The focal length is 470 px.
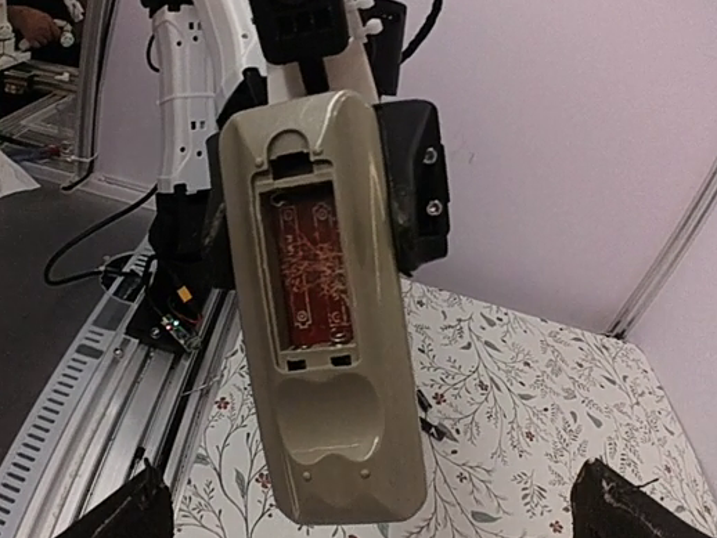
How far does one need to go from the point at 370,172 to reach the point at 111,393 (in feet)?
1.304

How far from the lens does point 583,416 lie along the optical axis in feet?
1.929

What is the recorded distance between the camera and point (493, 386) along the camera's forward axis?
1.939 feet

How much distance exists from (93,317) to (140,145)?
1.034 ft

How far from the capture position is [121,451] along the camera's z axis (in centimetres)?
36.4

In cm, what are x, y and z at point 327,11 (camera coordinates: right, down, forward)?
(-1.2, -9.8, 16.1)

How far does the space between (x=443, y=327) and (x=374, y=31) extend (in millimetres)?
494

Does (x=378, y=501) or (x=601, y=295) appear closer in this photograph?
(x=378, y=501)

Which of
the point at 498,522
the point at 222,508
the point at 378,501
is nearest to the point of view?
the point at 378,501

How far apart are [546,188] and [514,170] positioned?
6.5cm

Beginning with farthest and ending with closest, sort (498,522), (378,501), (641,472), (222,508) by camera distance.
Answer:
(641,472), (498,522), (222,508), (378,501)

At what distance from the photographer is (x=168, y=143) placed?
437 mm

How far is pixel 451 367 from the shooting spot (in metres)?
0.597

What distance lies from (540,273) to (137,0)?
782 mm

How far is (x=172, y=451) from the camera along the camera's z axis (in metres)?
0.385

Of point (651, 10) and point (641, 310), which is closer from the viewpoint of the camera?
point (651, 10)

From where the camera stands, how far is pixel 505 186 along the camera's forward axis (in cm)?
70.3

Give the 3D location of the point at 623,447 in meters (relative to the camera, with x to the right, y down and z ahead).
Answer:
(0.368, 0.252, 0.557)

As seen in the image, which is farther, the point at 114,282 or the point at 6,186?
the point at 6,186

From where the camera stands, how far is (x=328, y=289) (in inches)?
5.09

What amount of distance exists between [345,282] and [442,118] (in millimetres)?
579

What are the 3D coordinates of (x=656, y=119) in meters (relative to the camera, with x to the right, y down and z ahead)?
(0.476, -0.235, 0.623)

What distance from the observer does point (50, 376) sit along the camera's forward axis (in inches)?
15.32
